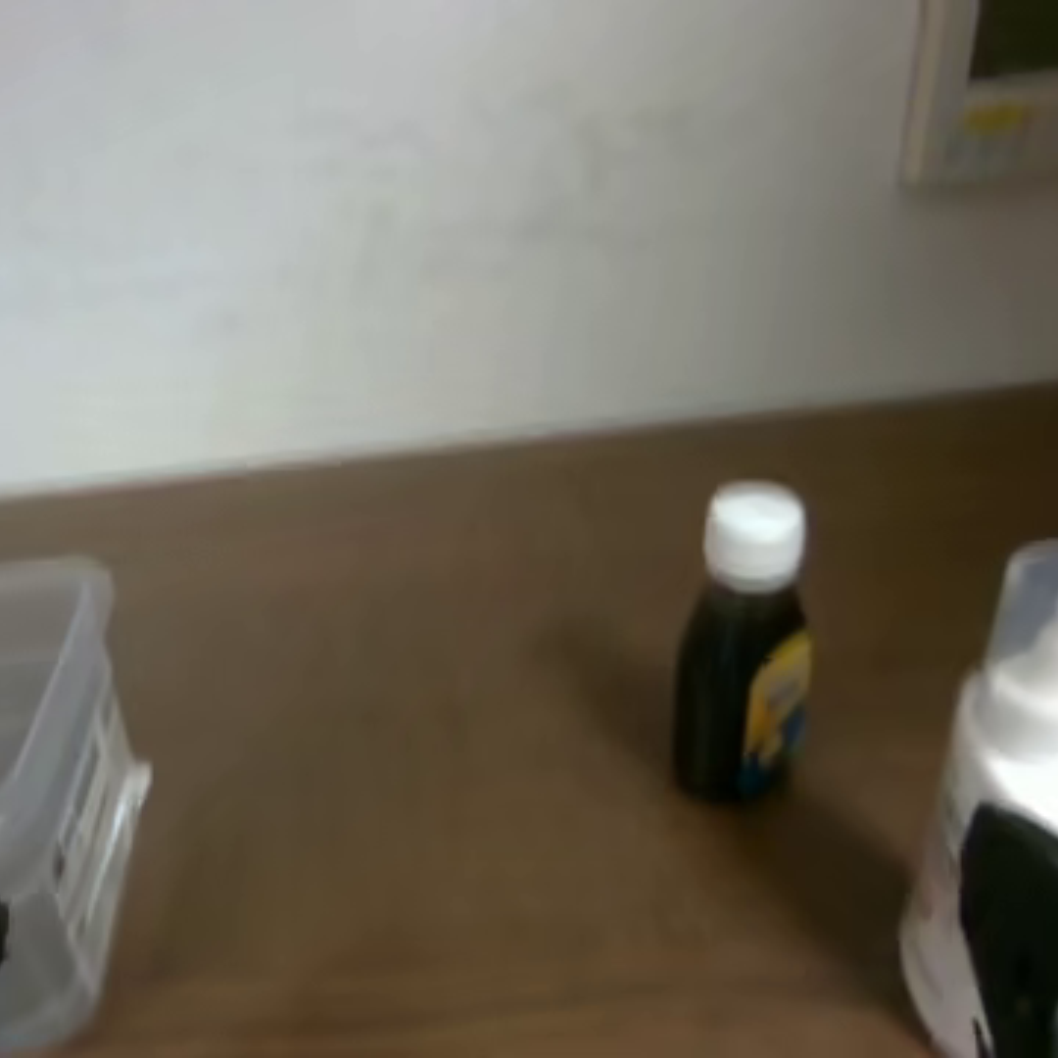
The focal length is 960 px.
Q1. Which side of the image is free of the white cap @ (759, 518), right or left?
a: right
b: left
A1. b

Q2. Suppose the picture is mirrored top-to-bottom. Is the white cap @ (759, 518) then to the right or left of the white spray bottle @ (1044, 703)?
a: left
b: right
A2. a

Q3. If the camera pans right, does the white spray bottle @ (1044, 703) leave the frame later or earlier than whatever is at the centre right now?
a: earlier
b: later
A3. b

